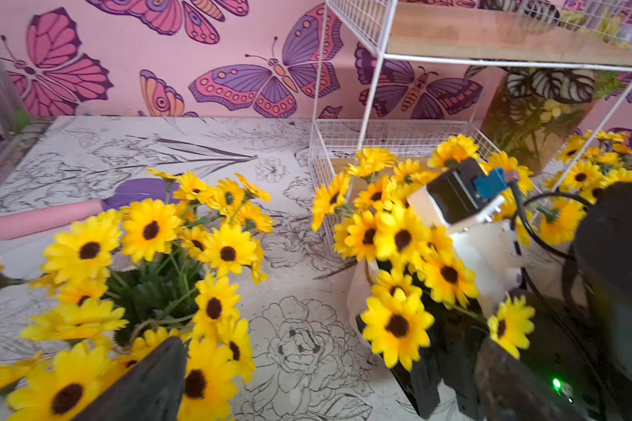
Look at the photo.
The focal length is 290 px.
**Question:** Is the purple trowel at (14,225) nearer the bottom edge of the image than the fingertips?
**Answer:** no

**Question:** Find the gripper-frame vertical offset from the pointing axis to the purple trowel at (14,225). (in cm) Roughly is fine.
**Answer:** down by 10cm

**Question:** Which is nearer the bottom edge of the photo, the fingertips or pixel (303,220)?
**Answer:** the fingertips

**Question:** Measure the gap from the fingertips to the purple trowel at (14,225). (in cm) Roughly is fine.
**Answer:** roughly 43cm

